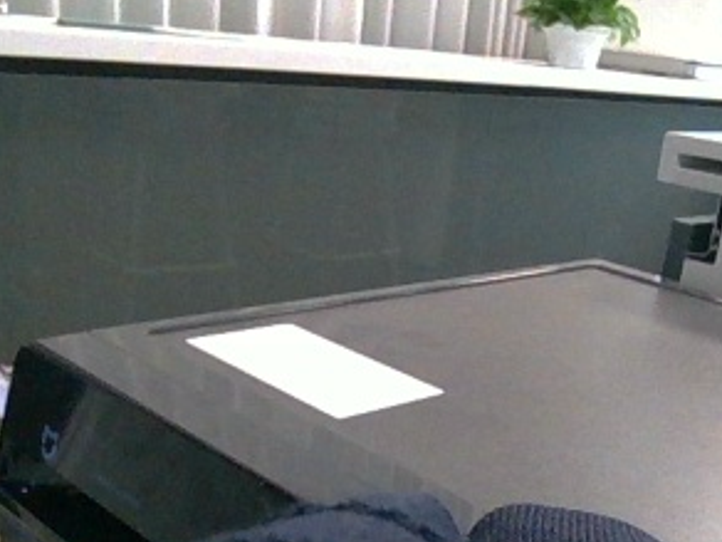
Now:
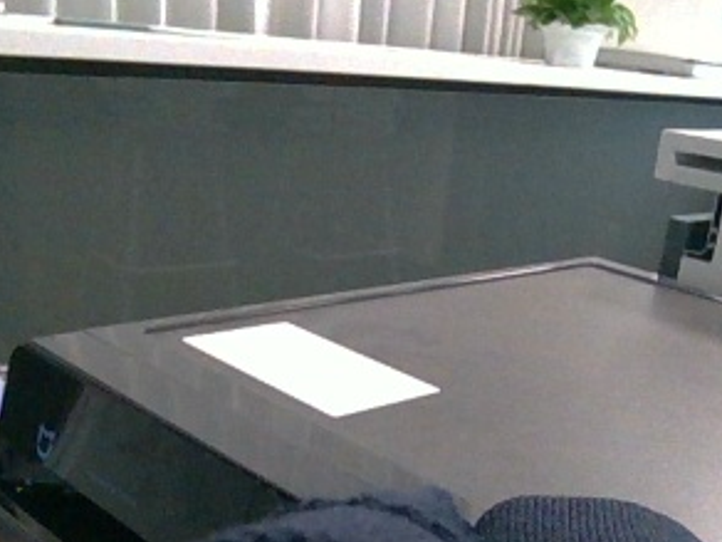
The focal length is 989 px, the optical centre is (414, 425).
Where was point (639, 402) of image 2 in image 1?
[641, 404]
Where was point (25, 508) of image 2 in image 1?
[30, 509]
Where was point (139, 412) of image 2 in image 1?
[143, 413]
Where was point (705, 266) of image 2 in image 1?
[708, 268]
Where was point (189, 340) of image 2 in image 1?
[192, 341]
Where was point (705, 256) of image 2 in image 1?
[708, 258]
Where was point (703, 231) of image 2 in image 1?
[706, 233]
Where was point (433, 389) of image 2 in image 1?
[437, 391]
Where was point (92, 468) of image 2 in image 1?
[96, 469]
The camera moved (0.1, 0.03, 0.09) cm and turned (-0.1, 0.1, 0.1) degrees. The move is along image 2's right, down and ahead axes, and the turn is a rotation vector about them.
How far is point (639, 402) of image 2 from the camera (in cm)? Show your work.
Same point in image 1: (641, 404)
Lens distortion: small
Corrected for the turn = (641, 404) rotated by (0.1, -0.1, -0.1) degrees = (639, 402)
Shift in x = 639 - 639 = 0 px, too small to triangulate
Depth: about 55.4 cm
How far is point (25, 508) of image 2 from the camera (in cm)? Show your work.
Same point in image 1: (30, 509)
Lens distortion: small
Corrected for the turn = (30, 509) rotated by (0.1, -0.1, -0.1) degrees = (28, 508)
Shift in x = 28 - 25 = 3 px, too small to triangulate
Depth: about 49.3 cm
